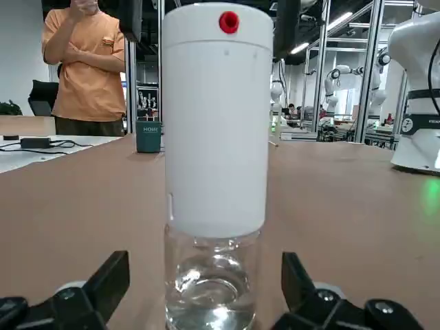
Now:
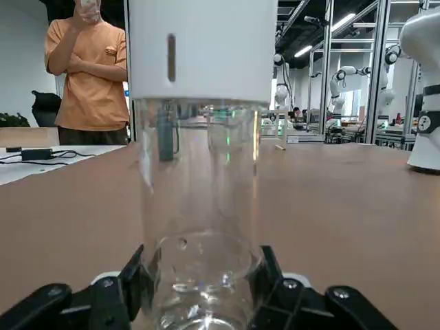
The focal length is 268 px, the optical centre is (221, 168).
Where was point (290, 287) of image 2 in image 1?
on the gripper
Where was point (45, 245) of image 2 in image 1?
[57, 225]
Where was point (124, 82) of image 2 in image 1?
[122, 73]
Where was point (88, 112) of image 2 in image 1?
[85, 102]
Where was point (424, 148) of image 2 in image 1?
[406, 148]
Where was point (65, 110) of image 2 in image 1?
[62, 99]
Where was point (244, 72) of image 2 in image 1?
[241, 88]
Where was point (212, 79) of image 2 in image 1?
[218, 93]
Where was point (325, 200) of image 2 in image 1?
[311, 193]
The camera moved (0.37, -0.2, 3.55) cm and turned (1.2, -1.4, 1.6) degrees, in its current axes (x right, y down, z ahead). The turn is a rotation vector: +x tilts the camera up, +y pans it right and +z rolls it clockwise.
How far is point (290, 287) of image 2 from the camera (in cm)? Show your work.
Match in image 1: it moves with the camera, so can't triangulate
Depth by eye ≈ 10.1 cm
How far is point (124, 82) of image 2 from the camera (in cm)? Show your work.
Match in image 1: (122, 73)
Lens distortion: small
Corrected for the turn = (122, 73) rotated by (-1.2, 1.4, -1.6) degrees = (128, 83)
Shift in x = 128 - 124 = 4 px, too small to triangulate
Depth by eye ≈ 162.8 cm
